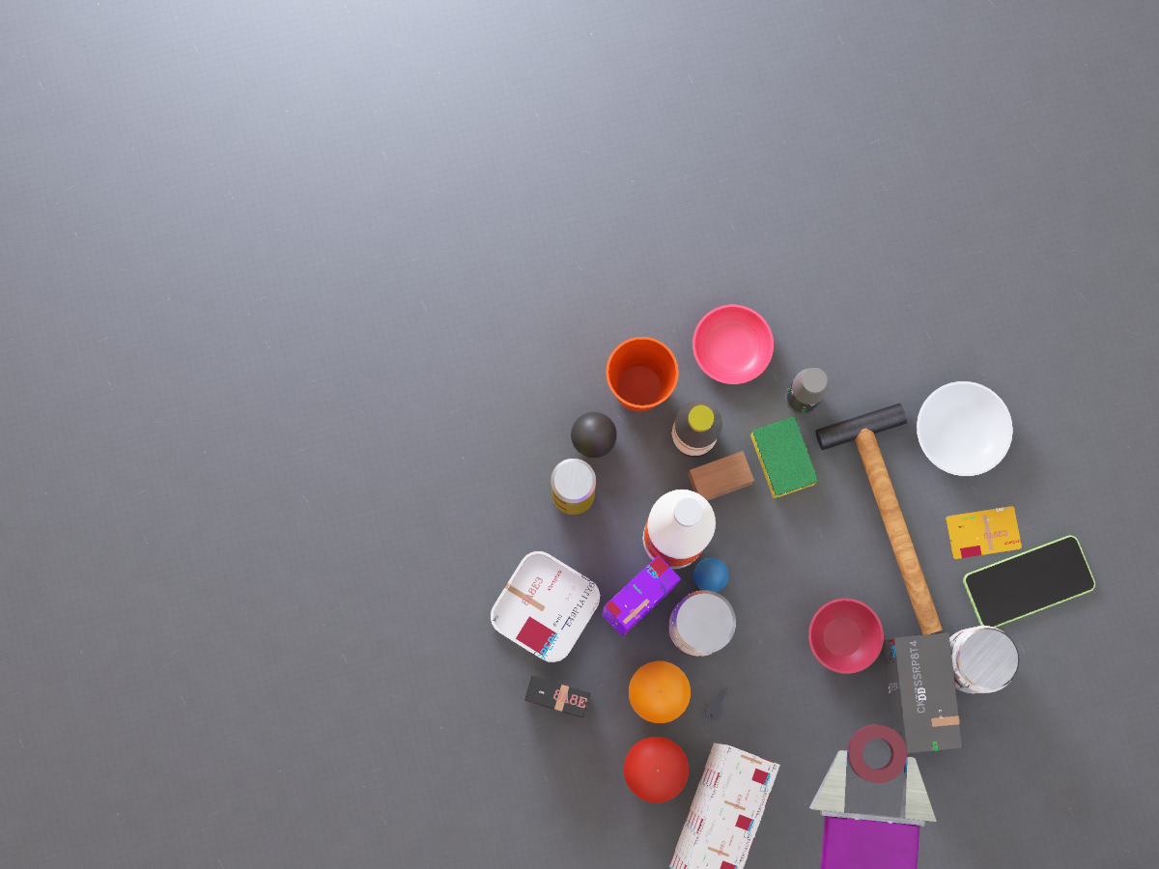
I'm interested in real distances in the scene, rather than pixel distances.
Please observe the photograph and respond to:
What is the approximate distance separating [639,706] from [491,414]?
0.41 metres

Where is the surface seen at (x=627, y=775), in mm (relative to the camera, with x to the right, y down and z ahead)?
(57, 405, 2218)

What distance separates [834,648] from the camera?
2.29 m

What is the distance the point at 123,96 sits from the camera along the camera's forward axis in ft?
7.86

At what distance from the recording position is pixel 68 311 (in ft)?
7.72

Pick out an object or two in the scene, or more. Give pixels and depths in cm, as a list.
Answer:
- box [640, 596]: 212.1 cm

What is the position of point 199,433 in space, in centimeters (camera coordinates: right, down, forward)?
(-47.4, -0.2, 233.1)

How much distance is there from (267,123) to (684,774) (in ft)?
3.19

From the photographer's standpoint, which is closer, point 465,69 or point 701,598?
point 701,598

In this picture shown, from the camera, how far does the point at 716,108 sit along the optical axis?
2396 millimetres

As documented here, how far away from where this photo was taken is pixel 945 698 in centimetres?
220.6

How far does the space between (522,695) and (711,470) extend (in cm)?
35.8

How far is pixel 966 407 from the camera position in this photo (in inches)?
91.92

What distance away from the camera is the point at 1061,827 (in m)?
2.26

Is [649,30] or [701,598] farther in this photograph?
[649,30]

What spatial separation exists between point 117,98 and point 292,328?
1.246 ft

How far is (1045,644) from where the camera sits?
2.29 metres
